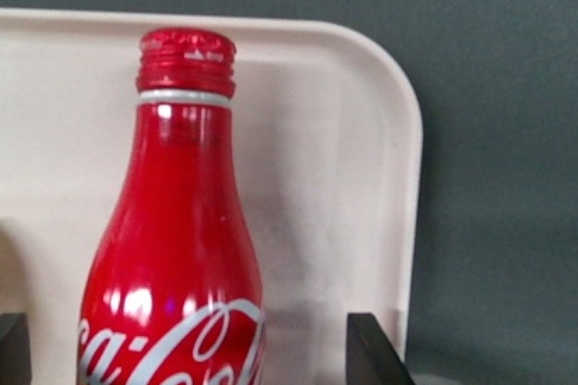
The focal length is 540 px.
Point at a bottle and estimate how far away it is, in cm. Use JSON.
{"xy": [171, 315], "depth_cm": 13.3}
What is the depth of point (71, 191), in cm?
19.5
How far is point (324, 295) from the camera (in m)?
0.177
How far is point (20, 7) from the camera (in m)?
0.204
